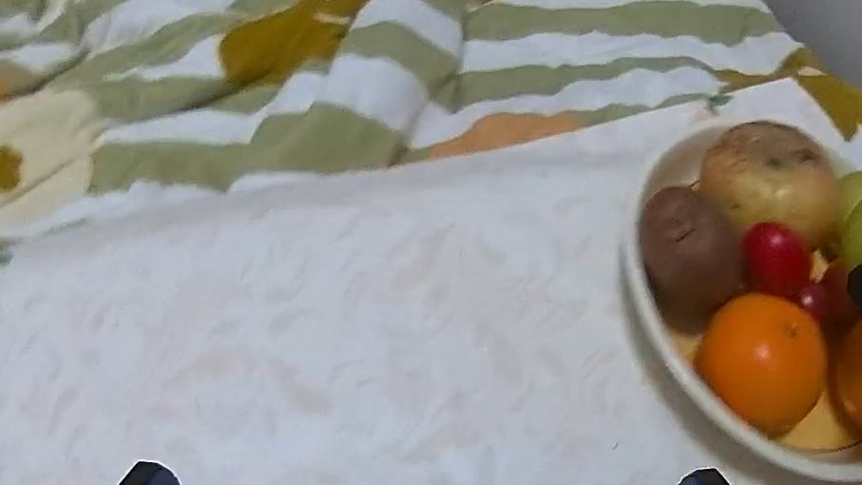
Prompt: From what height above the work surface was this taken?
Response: The camera is at 9.2 inches.

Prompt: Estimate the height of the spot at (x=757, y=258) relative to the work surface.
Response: It's 2.2 inches up.

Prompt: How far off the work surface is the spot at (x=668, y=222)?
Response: Its height is 2.2 inches.

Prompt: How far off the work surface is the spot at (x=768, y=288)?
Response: It's 1.9 inches up.

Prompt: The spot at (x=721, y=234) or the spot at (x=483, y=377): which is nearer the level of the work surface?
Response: It's the spot at (x=483, y=377).

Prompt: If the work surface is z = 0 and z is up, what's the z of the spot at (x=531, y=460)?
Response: It's 0.0 inches up.

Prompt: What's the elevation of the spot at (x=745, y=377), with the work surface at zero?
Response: Its height is 1.7 inches.

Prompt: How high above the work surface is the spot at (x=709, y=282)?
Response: It's 1.9 inches up.

